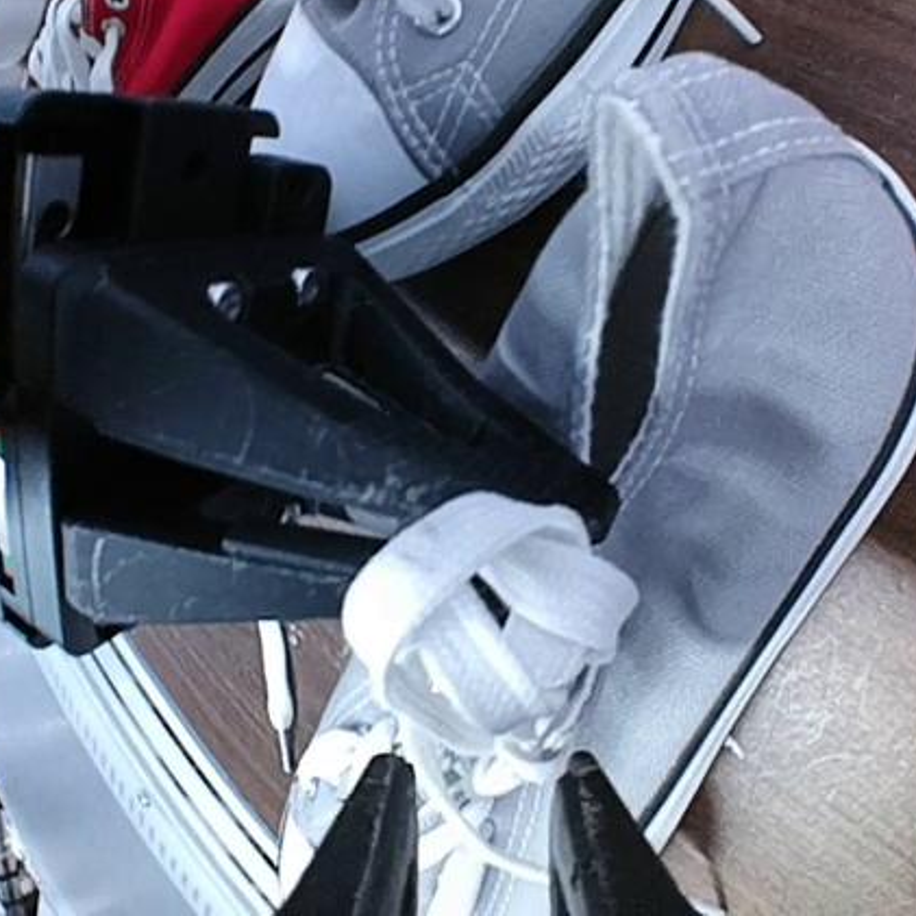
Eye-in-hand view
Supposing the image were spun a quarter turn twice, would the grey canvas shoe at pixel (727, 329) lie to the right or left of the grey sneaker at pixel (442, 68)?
left
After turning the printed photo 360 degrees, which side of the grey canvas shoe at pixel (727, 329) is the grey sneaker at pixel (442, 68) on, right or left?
left
